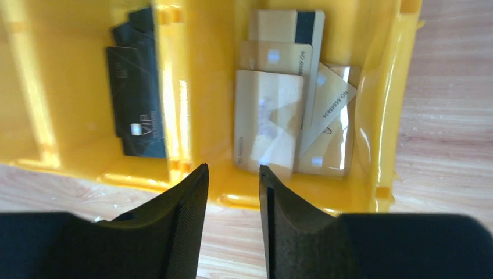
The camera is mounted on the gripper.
The thin tan credit card near 269,91, left of the hand or right of it?
Answer: Pretty sure it's right.
If the hand keeps moving straight where it points, how far until the fingertips are level with the thin tan credit card near 269,91?
Answer: 7.3 centimetres forward.
